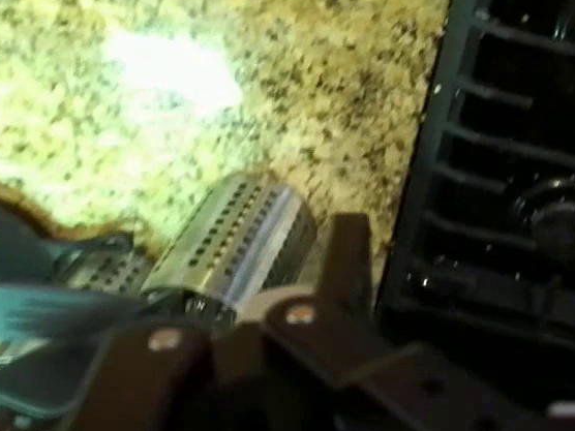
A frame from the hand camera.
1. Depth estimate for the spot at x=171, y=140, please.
30.3 in.
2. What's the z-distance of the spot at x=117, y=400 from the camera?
4.0 in.
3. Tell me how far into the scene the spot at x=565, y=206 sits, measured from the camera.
26.5 in.
